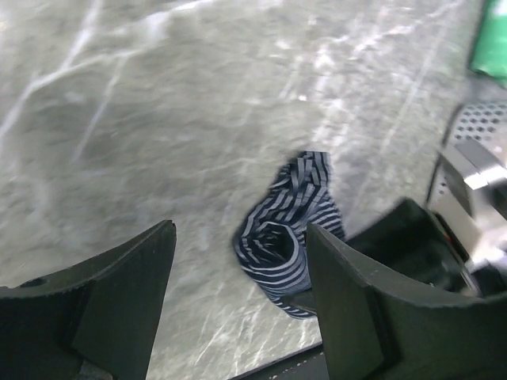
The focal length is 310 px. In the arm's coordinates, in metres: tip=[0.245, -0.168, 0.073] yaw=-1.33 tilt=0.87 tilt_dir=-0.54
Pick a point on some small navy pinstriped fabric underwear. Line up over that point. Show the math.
Small navy pinstriped fabric underwear: pixel (270, 247)
Going straight down, the gripper lands at: (177, 195)
Gap right in the picture ≈ 0.066 m
Gap up in the picture ≈ -0.051 m
Picture right, in the arm's axes = (cos(yaw), sin(yaw)) = (cos(-1.33), sin(-1.33)) = (0.238, -0.971)
Picture up, in the arm's axes = (-sin(yaw), cos(yaw)) = (0.971, 0.238)
Move = gap right × picture right + gap up × picture up = 0.066 × (0.238, -0.971) + (-0.051) × (0.971, 0.238) = (-0.034, -0.076) m
Goal = tip + move = (0.245, -0.168) + (-0.034, -0.076) = (0.211, -0.244) m
Length of the move = √((-0.034)² + (-0.076)²) = 0.083 m
Lined up to begin with (within 0.02 m)? 0.083 ≥ 0.02, so no
